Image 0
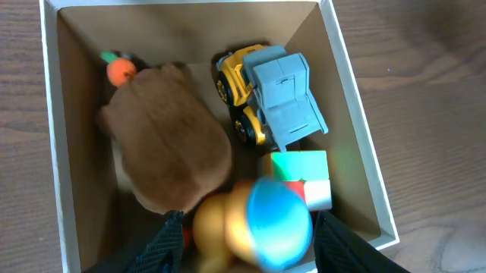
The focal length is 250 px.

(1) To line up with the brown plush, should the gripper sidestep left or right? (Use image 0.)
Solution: left
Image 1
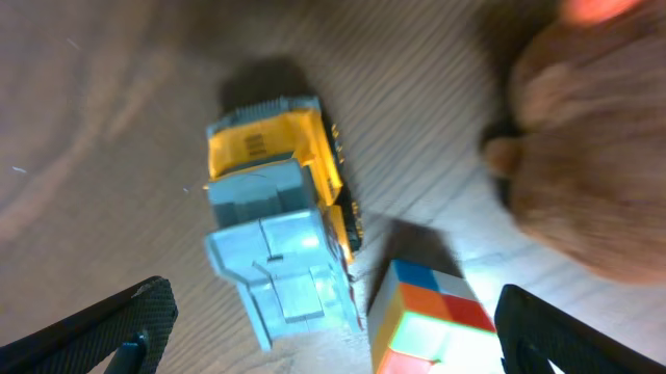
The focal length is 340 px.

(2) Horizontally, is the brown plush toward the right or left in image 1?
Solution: right
